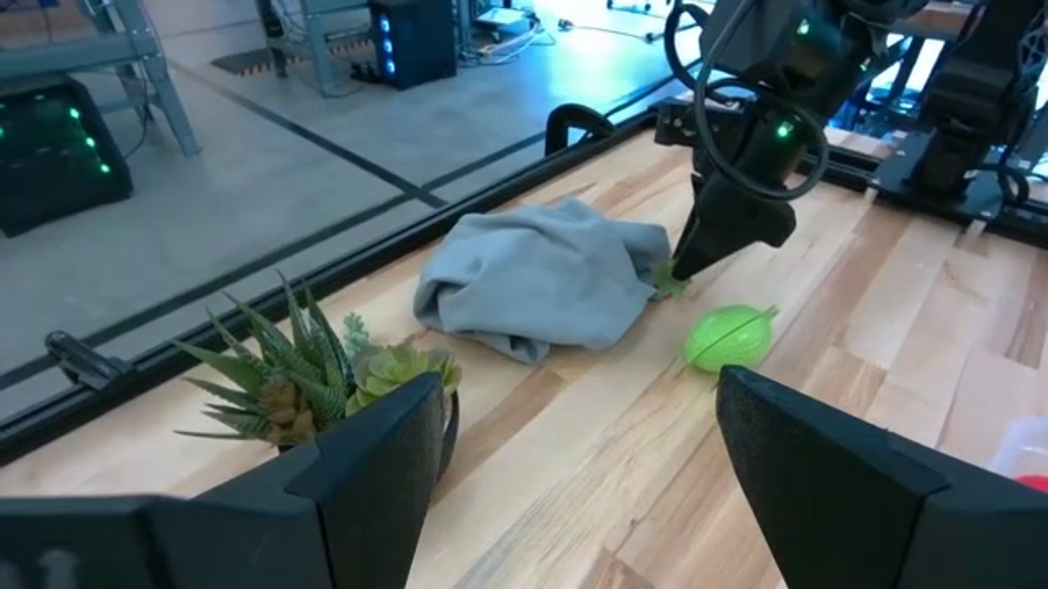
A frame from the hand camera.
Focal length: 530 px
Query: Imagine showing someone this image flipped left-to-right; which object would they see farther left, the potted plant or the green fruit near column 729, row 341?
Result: the green fruit
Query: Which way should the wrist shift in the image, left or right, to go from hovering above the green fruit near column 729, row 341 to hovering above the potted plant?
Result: left
